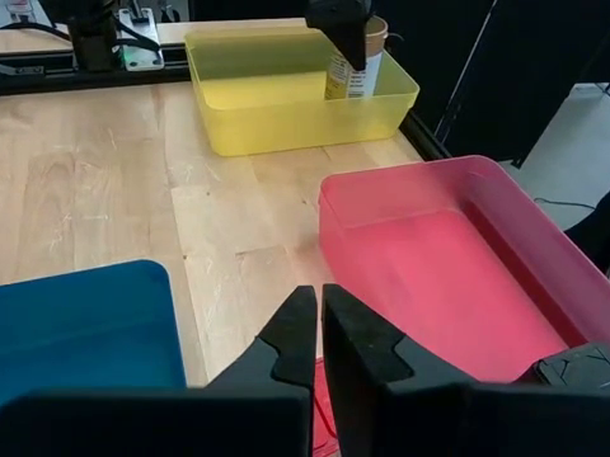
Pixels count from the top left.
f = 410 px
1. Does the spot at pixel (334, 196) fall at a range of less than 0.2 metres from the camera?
No
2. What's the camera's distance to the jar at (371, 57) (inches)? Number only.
18.0
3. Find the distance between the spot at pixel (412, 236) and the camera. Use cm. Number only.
42.3
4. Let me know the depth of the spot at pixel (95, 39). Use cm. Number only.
48.9
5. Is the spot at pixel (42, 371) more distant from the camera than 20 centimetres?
Yes
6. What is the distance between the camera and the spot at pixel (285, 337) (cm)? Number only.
7.4
